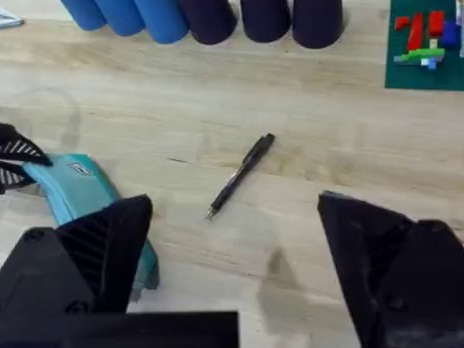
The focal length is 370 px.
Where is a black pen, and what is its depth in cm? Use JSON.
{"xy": [259, 151], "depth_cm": 49.4}
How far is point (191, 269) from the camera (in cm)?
47.3
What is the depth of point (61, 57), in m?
0.640
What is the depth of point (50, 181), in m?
0.461
